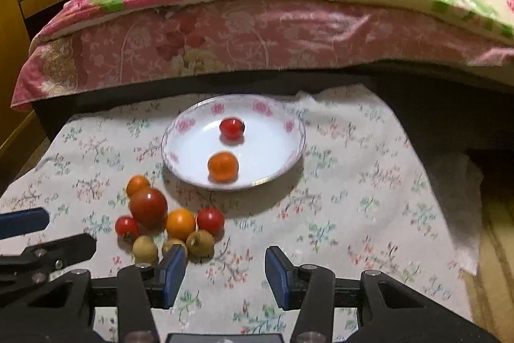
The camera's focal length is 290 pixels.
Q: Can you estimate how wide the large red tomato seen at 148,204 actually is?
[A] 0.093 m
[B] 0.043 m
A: B
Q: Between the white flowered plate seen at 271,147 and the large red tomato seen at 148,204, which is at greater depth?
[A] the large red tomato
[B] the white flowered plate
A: B
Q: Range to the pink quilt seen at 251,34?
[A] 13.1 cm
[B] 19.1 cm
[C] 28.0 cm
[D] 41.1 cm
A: D
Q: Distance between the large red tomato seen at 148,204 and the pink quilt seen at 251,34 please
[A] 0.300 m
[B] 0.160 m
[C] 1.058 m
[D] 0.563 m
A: A
